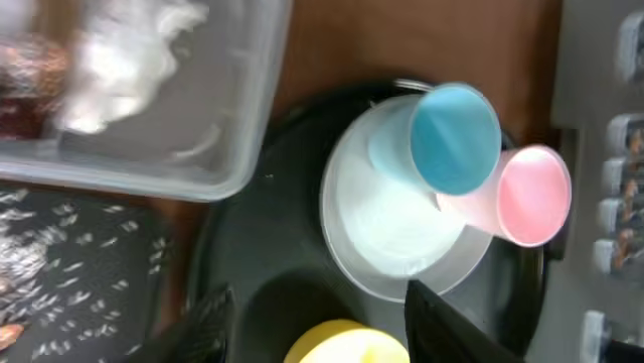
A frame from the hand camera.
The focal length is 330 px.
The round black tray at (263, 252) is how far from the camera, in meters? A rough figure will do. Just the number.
0.28
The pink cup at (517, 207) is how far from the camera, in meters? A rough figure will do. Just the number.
0.25
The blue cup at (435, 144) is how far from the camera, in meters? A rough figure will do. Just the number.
0.25
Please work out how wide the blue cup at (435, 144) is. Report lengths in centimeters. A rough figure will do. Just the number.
7
